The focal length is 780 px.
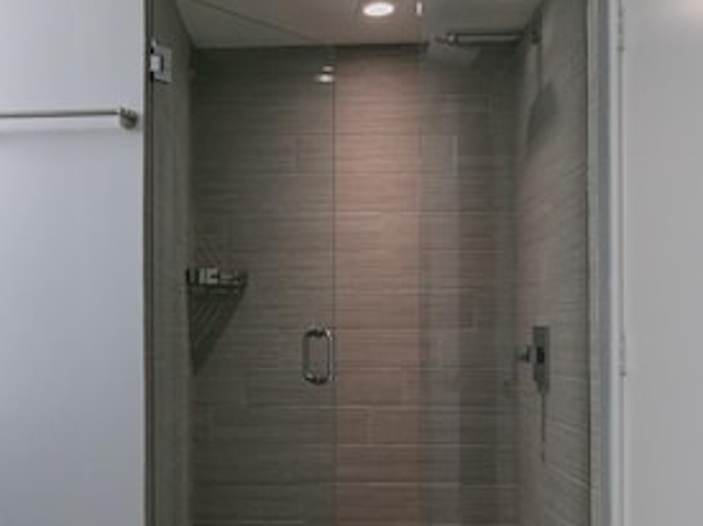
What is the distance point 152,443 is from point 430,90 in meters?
1.38

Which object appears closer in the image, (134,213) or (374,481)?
(134,213)

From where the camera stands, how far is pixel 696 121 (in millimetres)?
1728

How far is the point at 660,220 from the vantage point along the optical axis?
1897 millimetres

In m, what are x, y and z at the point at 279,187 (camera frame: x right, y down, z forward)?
(-0.26, -0.26, 2.75)

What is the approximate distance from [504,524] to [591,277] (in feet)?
2.64

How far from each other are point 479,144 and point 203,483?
1428 mm

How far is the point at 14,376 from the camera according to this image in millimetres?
2158

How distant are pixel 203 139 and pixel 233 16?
1.42ft

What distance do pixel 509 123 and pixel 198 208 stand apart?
1.03 m

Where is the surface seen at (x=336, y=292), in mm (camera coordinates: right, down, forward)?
(-68, 119, 2958)

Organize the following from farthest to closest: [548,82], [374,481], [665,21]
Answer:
1. [374,481]
2. [548,82]
3. [665,21]

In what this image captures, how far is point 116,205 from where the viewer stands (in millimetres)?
2218

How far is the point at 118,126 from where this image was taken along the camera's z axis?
7.34ft

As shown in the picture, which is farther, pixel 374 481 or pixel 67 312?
pixel 374 481

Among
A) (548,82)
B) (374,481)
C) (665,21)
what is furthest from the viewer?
(374,481)

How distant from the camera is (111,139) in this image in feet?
7.32

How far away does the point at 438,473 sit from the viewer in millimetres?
2475

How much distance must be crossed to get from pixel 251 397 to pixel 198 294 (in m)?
0.41

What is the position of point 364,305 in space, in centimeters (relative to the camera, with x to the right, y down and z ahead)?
(4, 17, 304)

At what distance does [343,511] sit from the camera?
9.56 feet

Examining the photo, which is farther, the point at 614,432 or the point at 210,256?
the point at 210,256

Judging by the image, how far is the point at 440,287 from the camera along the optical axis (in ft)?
8.29
